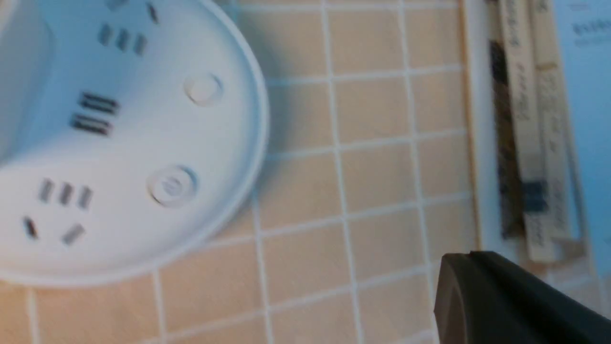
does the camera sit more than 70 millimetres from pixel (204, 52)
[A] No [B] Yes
B
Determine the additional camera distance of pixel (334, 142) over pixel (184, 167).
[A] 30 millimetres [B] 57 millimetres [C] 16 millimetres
B
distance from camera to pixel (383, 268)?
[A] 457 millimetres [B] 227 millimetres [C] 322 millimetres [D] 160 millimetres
B
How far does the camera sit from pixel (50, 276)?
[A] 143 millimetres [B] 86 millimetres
A
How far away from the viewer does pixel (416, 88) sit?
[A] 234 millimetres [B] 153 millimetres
A
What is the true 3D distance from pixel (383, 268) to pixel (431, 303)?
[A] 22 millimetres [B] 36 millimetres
B
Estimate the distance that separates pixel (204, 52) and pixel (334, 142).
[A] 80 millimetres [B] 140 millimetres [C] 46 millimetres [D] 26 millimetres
A
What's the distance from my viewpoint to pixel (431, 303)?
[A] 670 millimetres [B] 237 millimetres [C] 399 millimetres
B
